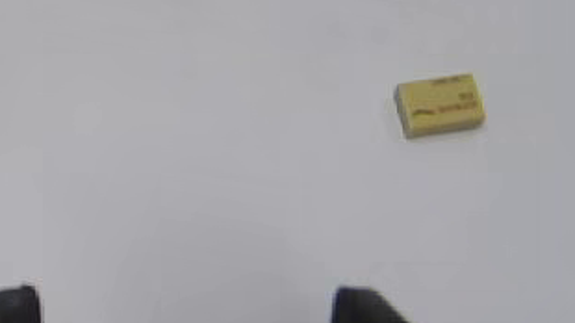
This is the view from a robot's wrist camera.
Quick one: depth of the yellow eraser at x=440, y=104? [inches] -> Roughly 14.8 inches from the viewpoint.
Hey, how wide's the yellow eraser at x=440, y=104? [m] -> Around 0.024 meters across.
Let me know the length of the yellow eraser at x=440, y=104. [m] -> Best guess, 0.034 meters.
